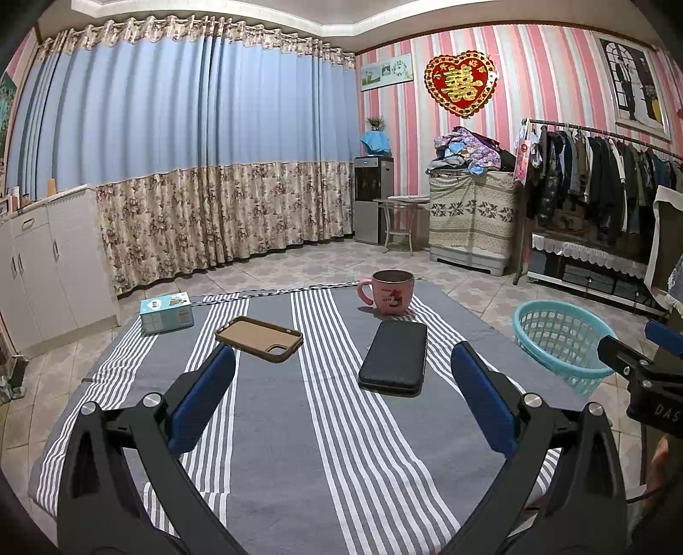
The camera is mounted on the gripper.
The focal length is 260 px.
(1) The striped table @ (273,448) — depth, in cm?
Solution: About 21.5 centimetres
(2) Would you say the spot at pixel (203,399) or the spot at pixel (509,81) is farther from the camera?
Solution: The spot at pixel (509,81)
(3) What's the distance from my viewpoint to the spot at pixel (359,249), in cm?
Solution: About 282.6 centimetres
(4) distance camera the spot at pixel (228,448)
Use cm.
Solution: About 20.7 centimetres
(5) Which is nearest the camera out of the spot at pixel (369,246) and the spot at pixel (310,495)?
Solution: The spot at pixel (310,495)
